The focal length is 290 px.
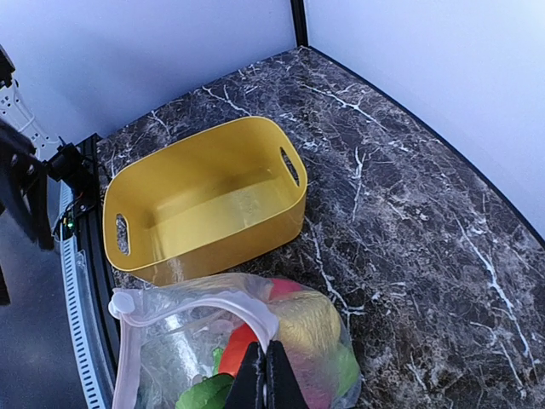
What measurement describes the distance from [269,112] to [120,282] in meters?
0.487

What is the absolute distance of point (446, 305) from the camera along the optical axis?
1.181 ft

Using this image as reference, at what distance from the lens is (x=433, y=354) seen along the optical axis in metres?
0.326

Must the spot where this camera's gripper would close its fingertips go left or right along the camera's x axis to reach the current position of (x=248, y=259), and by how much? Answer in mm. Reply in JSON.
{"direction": "left", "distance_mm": 26}

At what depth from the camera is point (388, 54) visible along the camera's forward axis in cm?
57.5

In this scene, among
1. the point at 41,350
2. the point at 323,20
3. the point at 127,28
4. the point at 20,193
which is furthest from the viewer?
the point at 323,20

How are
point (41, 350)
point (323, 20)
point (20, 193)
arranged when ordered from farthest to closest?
1. point (323, 20)
2. point (41, 350)
3. point (20, 193)

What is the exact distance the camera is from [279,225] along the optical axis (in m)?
0.393

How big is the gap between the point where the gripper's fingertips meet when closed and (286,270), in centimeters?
35.4

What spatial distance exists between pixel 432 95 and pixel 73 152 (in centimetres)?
79.1

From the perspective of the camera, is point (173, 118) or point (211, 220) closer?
point (211, 220)

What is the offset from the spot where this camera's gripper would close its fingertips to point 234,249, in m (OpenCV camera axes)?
(-0.042, 0.008, 0.304)

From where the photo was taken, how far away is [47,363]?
396mm

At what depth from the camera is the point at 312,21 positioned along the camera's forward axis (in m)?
0.768

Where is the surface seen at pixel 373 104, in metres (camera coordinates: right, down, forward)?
(0.253, -0.235, 0.620)

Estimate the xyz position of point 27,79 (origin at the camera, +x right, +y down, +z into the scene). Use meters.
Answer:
(-0.629, -0.333, 0.546)

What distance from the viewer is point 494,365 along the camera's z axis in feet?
0.950

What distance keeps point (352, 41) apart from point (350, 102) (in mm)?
194

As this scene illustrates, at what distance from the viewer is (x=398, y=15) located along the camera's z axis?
480mm

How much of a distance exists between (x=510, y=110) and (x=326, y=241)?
40.4cm

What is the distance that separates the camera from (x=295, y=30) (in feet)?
2.736

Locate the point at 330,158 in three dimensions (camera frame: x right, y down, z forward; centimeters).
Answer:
(12.8, -9.0, 55.0)

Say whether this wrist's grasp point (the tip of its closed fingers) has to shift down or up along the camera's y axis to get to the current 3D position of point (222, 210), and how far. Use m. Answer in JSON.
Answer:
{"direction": "up", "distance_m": 0.042}

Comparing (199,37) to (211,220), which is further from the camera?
(199,37)

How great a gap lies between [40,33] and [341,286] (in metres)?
0.874

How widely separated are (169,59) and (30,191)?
2.307 ft

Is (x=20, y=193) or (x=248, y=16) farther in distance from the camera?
(x=248, y=16)
